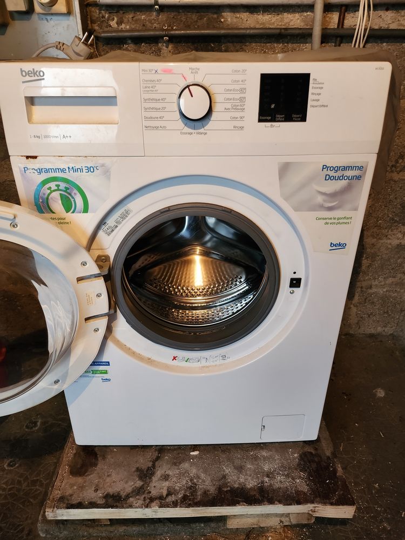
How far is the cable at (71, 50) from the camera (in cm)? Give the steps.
Opposite edges: (32, 57), (94, 38)
Physical span ≈ 11.8 cm
Apparent span = √((94 − 32)² + (57 − 38)²) = 65 px
Focal length ≈ 370 px
Distance from the camera = focal length × physical span ÷ apparent span = 370 × 11.8 ÷ 65 = 67.2 cm
